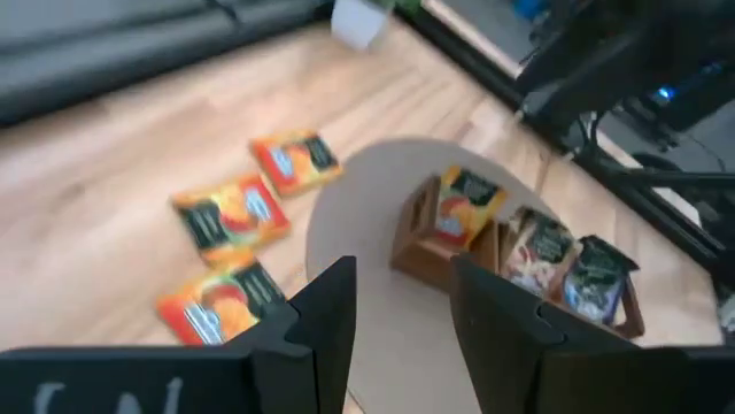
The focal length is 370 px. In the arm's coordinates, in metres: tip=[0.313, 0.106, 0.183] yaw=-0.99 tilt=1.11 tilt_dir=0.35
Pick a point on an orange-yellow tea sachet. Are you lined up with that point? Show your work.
Orange-yellow tea sachet: pixel (296, 160)
Going straight down, the gripper lands at: (267, 413)
Gap right in the picture ~ -0.015 m (measured parallel to the ground, though from here the point appears right of the landing spot)
Gap up in the picture ~ 0.217 m
Picture right, in the arm's axes = (cos(yaw), sin(yaw)) = (cos(-0.99), sin(-0.99)) = (0.549, -0.836)
Picture up, in the arm's axes = (-sin(yaw), cos(yaw)) = (0.836, 0.549)
Move = gap right * picture right + gap up * picture up = -0.015 * (0.549, -0.836) + 0.217 * (0.836, 0.549) = (0.173, 0.132) m
New position = tip + move = (0.313, 0.106) + (0.173, 0.132) = (0.486, 0.238) m
Length of the move = sqrt(0.173**2 + 0.132**2) = 0.218 m
Lined up (within 0.02 m)? 0.218 >= 0.02, so no
